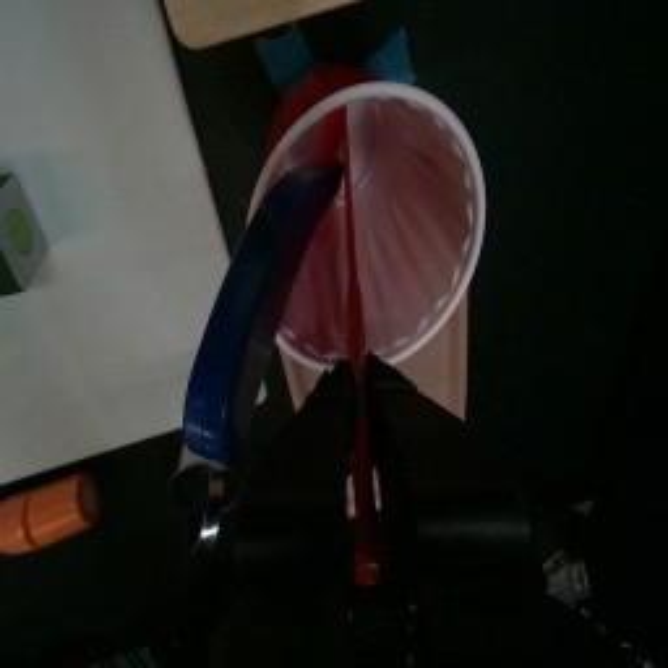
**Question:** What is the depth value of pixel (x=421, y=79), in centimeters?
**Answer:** Around 24.5 centimeters.

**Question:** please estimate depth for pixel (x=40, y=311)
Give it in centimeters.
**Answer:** Estimated at 27.0 centimeters.

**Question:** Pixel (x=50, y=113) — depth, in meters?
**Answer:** It's about 0.215 meters away.

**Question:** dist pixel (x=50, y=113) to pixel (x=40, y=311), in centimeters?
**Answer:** It comes to 10.5 centimeters.

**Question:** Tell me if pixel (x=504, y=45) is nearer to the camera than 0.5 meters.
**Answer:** yes

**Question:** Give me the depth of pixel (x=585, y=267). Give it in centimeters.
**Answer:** It's roughly 34.5 centimeters from the lens.

